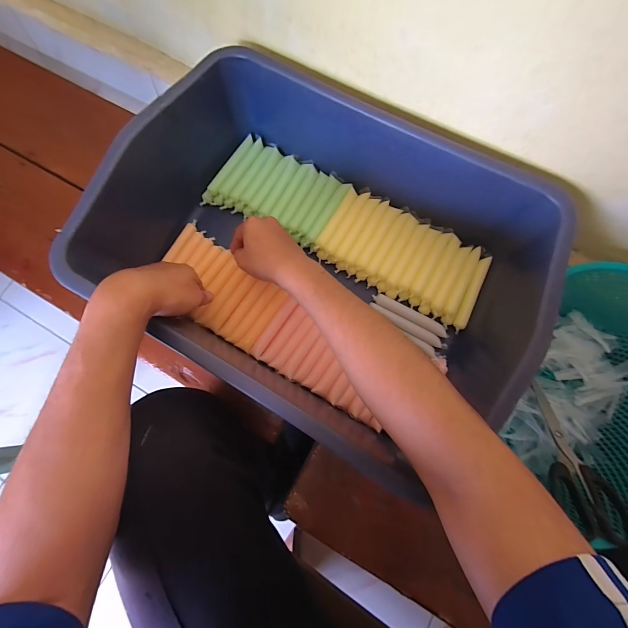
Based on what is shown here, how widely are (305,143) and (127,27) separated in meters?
0.365

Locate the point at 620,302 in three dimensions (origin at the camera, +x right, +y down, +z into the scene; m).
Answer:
(0.387, -0.015, 0.401)

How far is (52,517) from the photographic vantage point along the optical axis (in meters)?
0.221

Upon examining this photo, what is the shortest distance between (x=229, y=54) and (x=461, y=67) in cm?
27.7

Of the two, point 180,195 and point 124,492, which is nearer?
point 124,492

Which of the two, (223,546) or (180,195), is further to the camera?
(180,195)

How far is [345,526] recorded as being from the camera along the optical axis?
0.413 metres

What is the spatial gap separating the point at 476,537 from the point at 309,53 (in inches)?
20.14

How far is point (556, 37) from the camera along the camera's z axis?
0.271m

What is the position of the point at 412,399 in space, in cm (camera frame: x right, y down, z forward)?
(7.6, 6.6, 24.5)

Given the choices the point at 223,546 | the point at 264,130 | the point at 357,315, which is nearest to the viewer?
the point at 357,315

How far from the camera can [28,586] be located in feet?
0.713

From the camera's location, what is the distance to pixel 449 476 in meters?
0.225

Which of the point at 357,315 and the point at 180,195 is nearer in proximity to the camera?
the point at 357,315

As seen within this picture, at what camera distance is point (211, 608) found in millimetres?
311

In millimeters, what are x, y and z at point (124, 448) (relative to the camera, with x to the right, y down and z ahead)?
(-159, 113, 267)

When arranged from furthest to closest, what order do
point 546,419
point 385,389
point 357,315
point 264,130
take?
1. point 264,130
2. point 546,419
3. point 357,315
4. point 385,389

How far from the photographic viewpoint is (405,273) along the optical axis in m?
0.450

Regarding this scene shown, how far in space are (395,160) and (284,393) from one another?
339mm

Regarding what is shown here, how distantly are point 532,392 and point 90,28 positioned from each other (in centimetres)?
89.0

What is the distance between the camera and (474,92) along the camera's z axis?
337 mm

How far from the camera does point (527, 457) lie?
1.350ft

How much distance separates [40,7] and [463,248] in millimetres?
797
